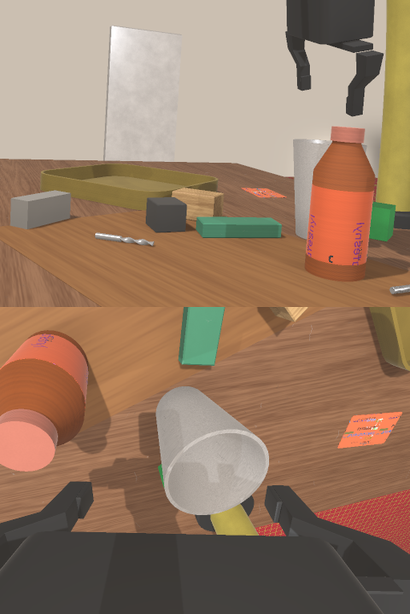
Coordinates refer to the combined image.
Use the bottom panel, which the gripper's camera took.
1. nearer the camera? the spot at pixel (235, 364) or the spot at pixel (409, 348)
The spot at pixel (235, 364)
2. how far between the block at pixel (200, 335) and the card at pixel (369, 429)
0.305 metres
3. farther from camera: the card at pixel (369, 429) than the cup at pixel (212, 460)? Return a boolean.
True
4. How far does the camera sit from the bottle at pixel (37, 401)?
0.133 metres
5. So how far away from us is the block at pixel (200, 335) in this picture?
0.237 metres
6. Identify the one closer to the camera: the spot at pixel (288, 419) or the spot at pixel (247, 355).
The spot at pixel (247, 355)
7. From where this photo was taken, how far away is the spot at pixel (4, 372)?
0.136 metres
